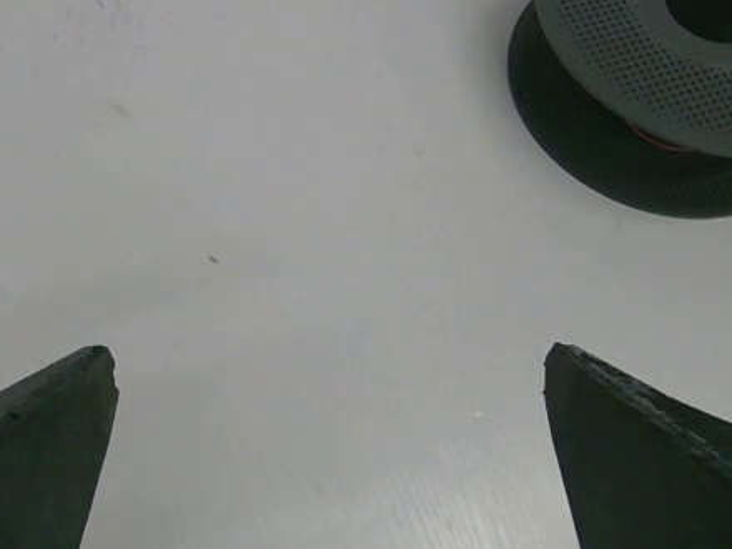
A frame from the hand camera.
**how much deeper in the frame is point (59,17) than point (433,516)**
My estimate is 4.4 in.

**Along the viewing direction, how far away is point (381,145)?**
That's 16.7 in.

**What's the 3D distance point (499,345) to point (667,528)?**
It comes to 11.2 in.

**how far point (381,145) from point (235,230)**
About 3.9 in.

**From this vantage point, how far off is point (275,283)?**
I'd estimate 15.2 in.

**Estimate the distance between the camera and point (235,230).**
Roughly 15.7 in from the viewpoint.

**Let me know whether point (499,345) is farther from the camera than 20 in. Return a boolean.**
False

